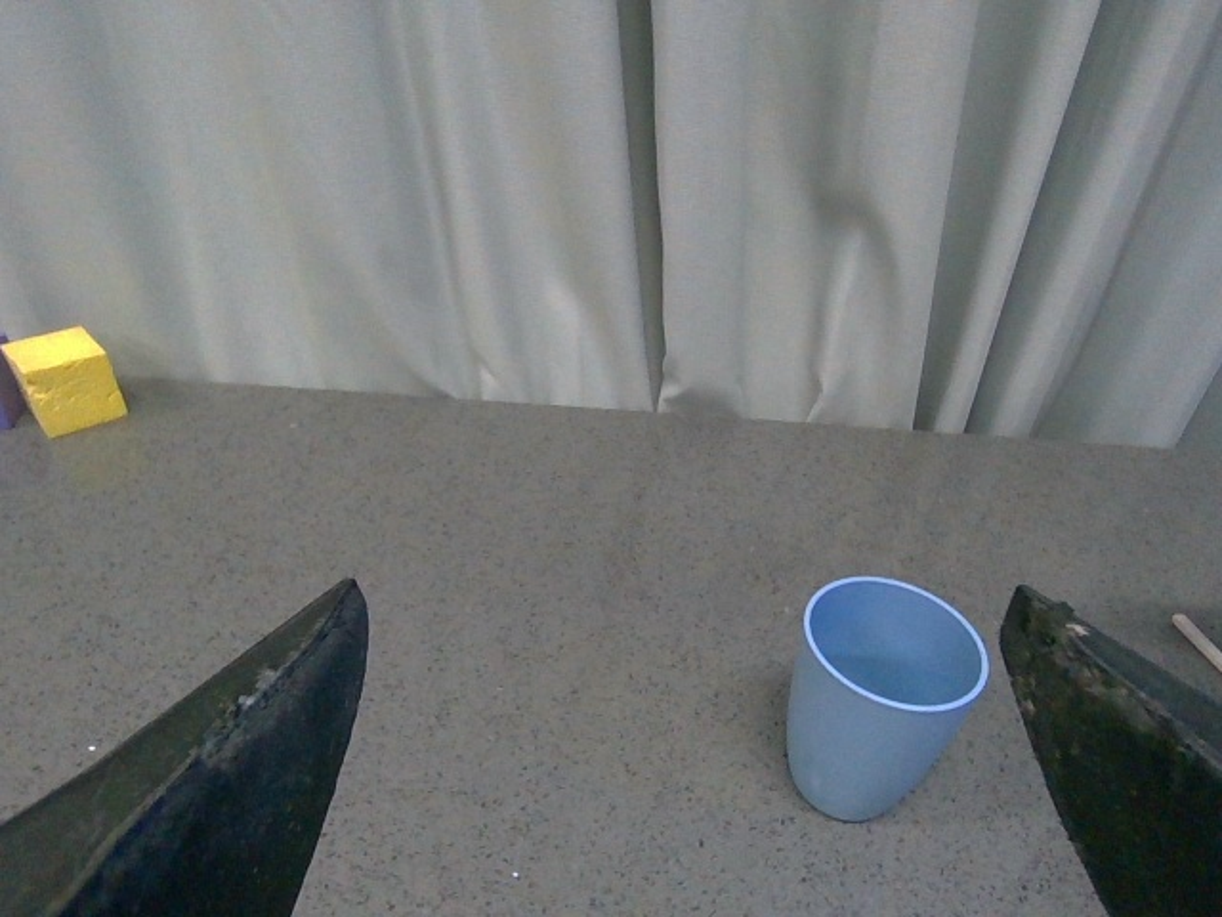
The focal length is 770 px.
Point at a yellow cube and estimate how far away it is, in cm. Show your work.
Position in the image: (63, 381)
Opposite edges: (46, 332), (84, 428)
Span in pixels = sqrt((84 - 46)**2 + (428 - 332)**2) = 103 px
Real span ~ 8.6 cm
Depth = focal length * real span / span in pixels = 770 * 8.6 / 103 = 64.3 cm
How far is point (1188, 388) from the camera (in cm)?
68.4
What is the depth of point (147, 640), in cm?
43.4
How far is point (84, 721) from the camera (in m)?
0.387
